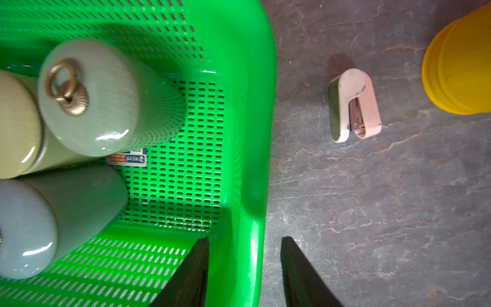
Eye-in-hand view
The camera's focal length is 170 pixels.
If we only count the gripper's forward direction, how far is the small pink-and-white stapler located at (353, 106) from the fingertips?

Approximately 111 mm.

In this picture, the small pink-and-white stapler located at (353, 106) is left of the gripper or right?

Confirmed: right.

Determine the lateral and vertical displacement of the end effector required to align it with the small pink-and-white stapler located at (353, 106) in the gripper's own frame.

Move 110 mm to the right and 48 mm up.

